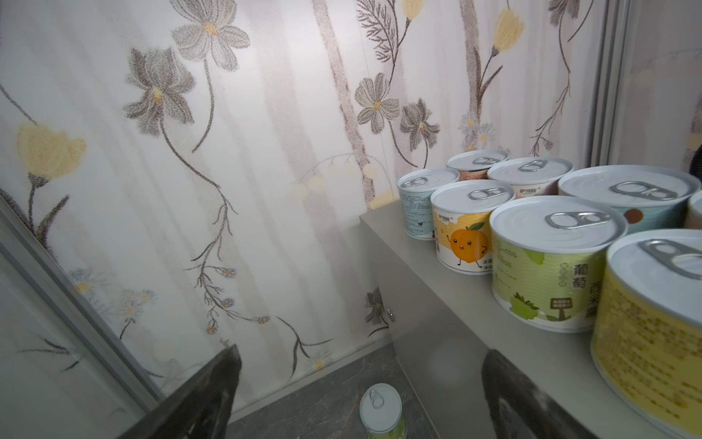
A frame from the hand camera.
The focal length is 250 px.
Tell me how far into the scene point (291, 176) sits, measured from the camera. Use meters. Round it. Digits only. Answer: 0.48
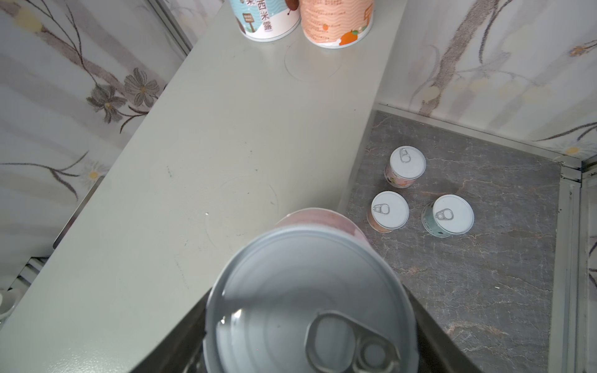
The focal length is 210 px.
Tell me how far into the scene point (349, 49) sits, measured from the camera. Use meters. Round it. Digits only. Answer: 0.21
